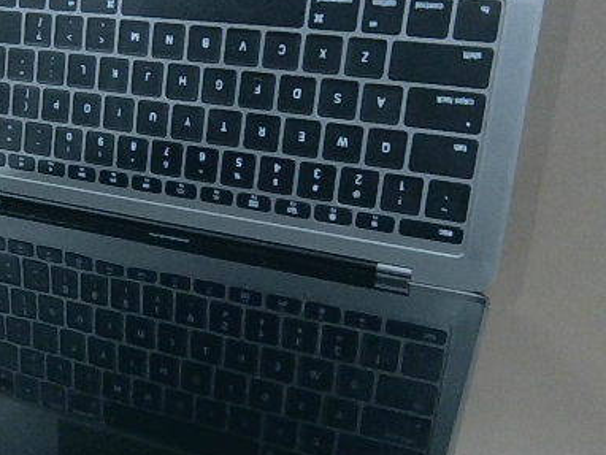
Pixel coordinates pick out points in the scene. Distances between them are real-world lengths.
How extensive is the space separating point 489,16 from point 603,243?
0.102 meters

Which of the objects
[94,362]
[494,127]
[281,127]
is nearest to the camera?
[94,362]

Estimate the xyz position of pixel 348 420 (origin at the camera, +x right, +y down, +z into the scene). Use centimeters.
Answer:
(1.2, 5.3, 20.5)

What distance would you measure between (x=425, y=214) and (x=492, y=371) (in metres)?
0.074

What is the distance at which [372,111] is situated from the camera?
320mm

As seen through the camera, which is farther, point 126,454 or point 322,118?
point 322,118

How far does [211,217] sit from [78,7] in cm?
12.6

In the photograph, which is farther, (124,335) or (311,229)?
(311,229)

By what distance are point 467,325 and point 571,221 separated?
68 mm

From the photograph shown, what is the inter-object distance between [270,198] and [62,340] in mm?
131

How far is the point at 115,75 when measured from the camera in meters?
0.354

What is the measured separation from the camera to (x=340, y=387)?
0.223m

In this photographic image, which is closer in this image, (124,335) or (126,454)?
(126,454)

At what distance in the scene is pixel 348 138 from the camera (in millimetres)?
324

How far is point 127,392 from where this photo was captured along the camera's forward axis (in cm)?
20.7

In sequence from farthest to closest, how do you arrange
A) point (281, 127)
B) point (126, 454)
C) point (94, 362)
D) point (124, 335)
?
point (281, 127), point (124, 335), point (94, 362), point (126, 454)

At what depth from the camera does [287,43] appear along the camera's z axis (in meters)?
0.327

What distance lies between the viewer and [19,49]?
14.54 inches

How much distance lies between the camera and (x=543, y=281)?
31.6 centimetres

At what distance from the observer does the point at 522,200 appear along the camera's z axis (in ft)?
1.034

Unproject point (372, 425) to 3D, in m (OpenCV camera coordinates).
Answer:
(0.019, 0.054, 0.205)

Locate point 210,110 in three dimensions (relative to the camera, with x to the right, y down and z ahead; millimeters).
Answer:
(-44, -55, 341)

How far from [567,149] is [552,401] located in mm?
105
